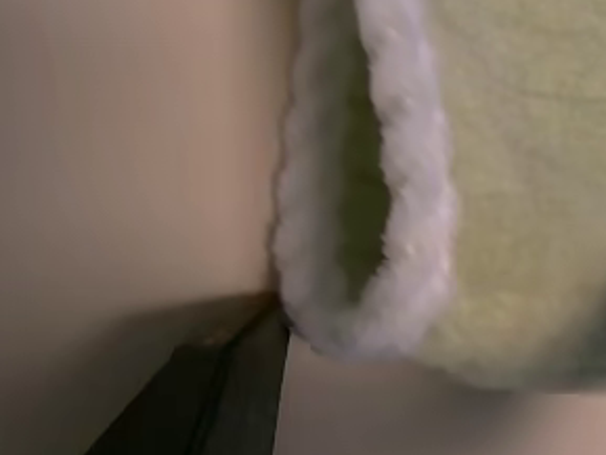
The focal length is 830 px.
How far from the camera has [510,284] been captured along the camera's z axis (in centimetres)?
14.2

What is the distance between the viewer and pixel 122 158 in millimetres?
120

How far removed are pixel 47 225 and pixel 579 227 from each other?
0.089m

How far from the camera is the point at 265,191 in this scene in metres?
0.129

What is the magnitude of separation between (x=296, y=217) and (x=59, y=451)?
4.6 centimetres

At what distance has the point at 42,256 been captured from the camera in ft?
0.375

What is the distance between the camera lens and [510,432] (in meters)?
0.144

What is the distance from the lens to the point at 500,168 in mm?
136

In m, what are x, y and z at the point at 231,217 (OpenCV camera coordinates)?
(-0.010, -0.001, 0.126)

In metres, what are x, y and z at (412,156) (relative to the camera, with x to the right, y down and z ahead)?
(0.015, -0.010, 0.113)

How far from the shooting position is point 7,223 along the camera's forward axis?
0.370 feet

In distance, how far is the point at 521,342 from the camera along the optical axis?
0.466 ft

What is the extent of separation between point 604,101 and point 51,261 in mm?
100

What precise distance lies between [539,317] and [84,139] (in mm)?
81

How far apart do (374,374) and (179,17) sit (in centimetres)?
6.2

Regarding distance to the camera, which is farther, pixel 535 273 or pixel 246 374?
pixel 535 273

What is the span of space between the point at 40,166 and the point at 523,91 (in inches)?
3.05

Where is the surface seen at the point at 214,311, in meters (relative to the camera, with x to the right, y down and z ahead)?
(-0.012, 0.012, 0.124)

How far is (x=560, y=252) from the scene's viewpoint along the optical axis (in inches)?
5.78
